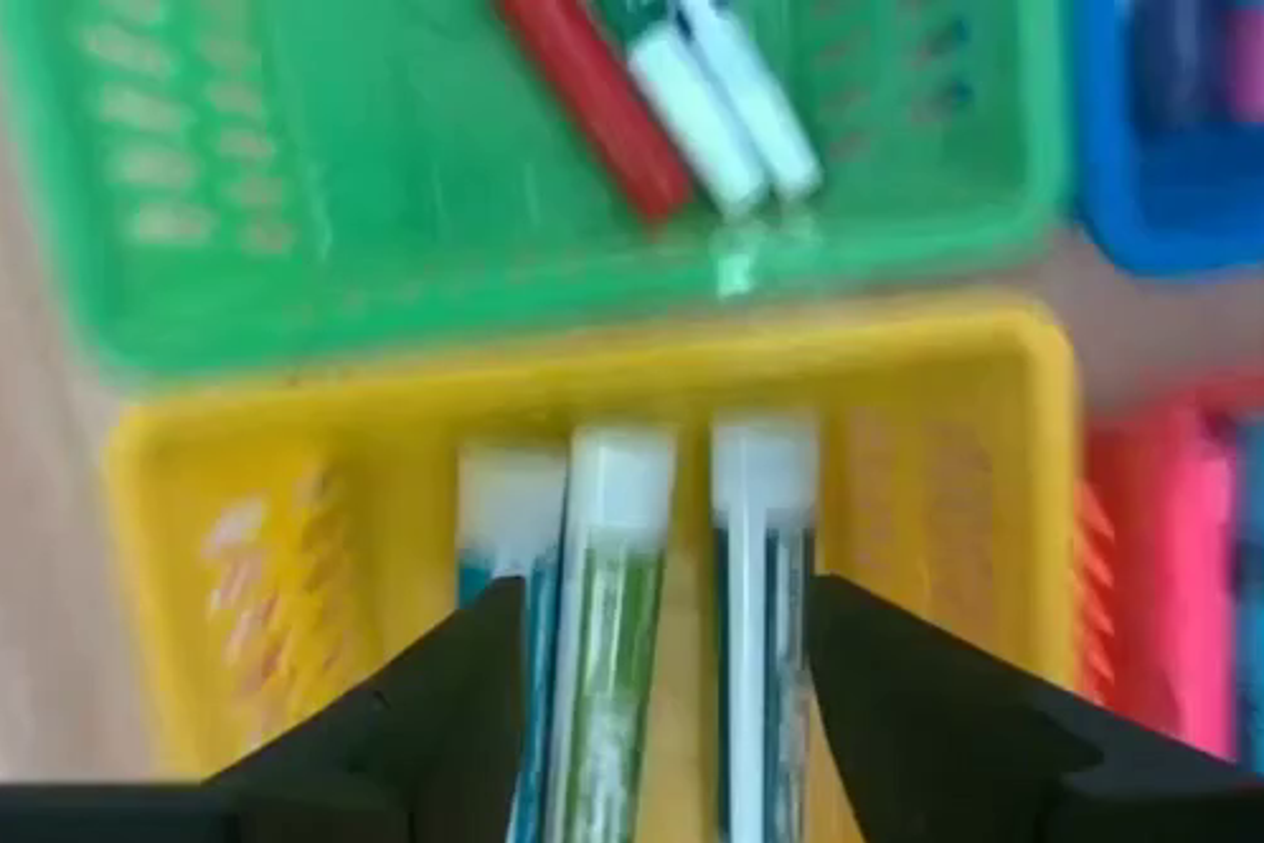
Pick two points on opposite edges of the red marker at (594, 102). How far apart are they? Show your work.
Real size ~ 1.2 cm
Endpoints: (569, 118), (631, 80)
Size in the image = sqrt((631 - 569)**2 + (118 - 80)**2) = 73 px
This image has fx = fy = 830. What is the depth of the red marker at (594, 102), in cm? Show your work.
Depth = focal length * real size / size in the image = 830 * 1.2 / 73 = 13.6 cm
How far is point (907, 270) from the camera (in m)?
0.091
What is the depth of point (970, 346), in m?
0.097
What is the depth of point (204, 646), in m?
0.103
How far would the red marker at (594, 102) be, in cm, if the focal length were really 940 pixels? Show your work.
Depth = focal length * real size / size in the image = 940 * 1.2 / 73 = 15.5 cm
